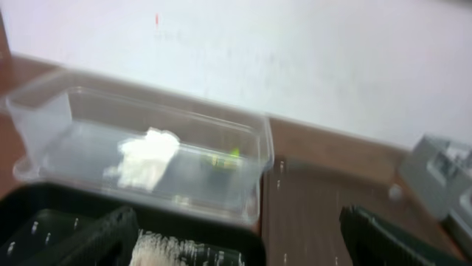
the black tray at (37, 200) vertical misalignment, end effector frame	down by 4 in
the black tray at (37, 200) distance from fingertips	11 in
